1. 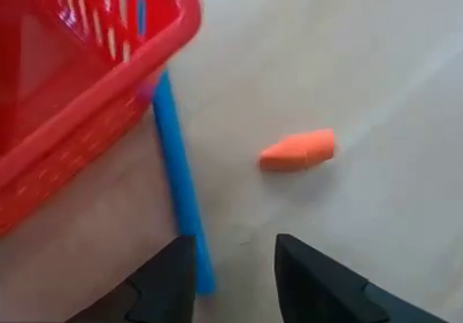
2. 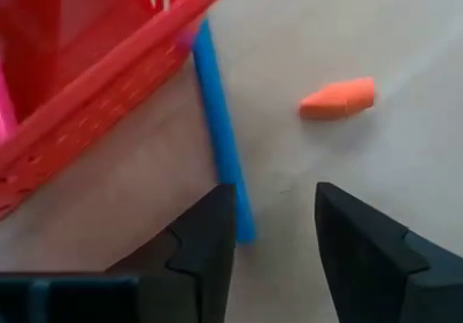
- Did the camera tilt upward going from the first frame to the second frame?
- no
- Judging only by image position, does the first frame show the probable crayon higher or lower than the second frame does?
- lower
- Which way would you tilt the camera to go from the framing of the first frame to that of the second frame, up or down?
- down
